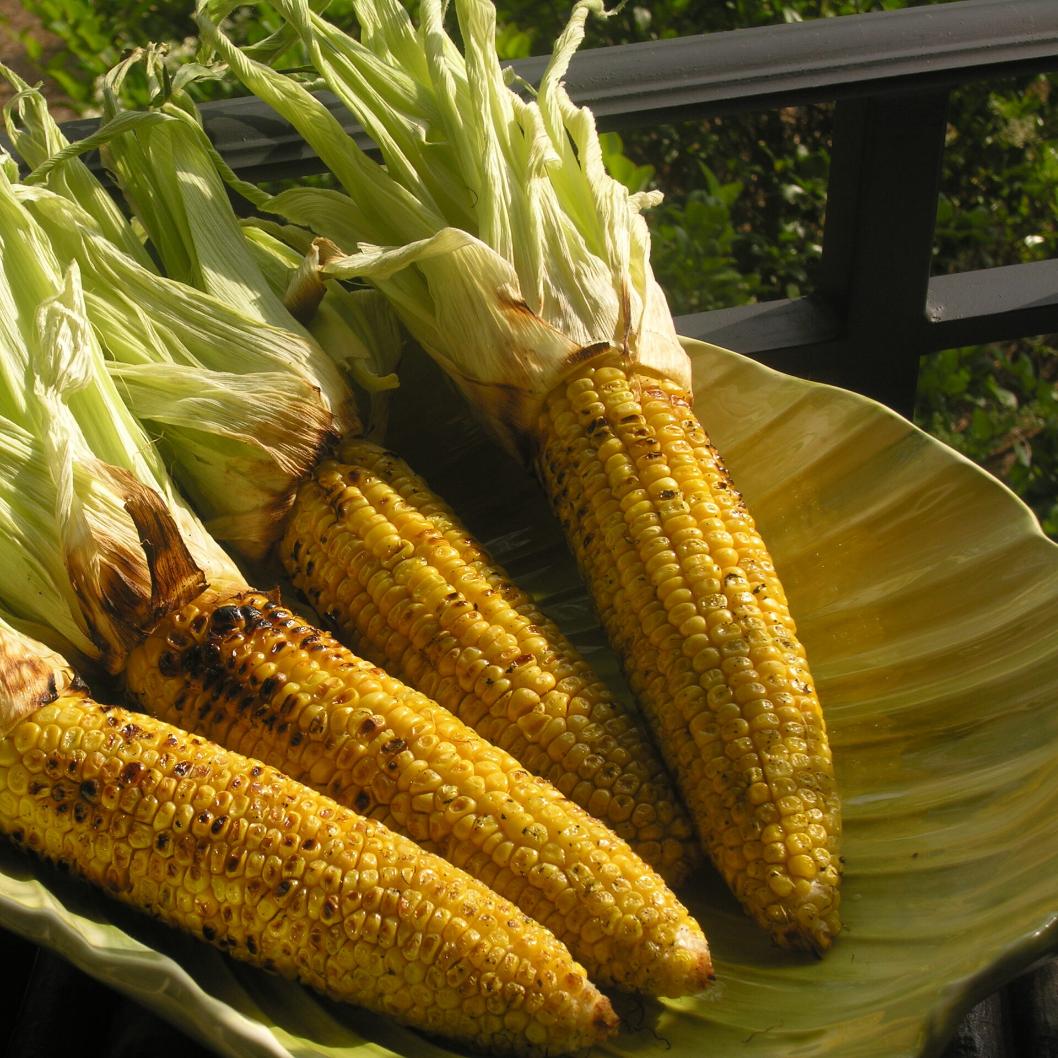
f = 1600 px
The z-distance from the camera to the dark metal rail post seen at 883,238 is 0.691 m.
The true width of the dark metal rail post seen at 883,238 is 0.047 m.
